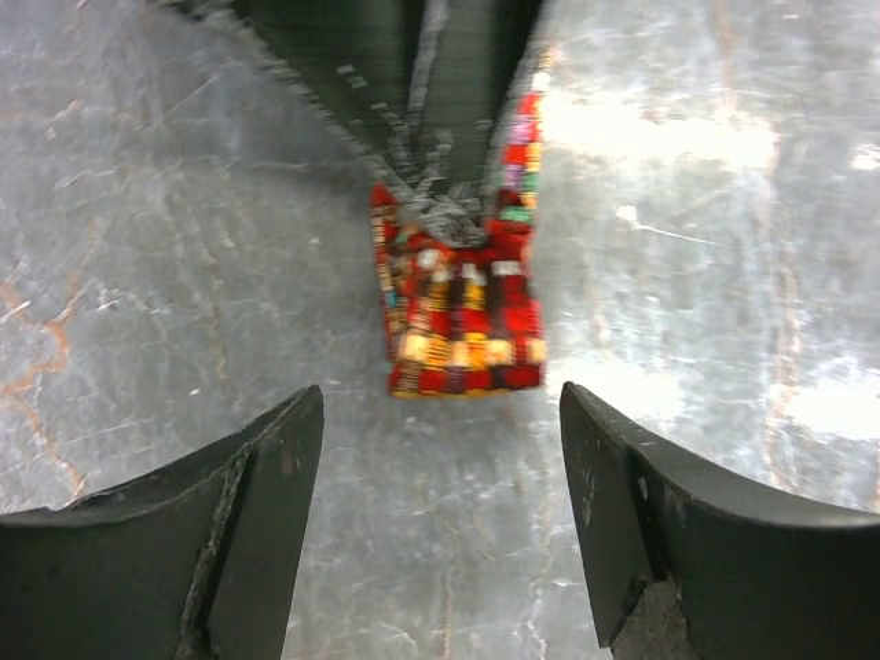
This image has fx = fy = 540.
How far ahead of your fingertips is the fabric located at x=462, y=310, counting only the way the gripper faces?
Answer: 0.9 cm.
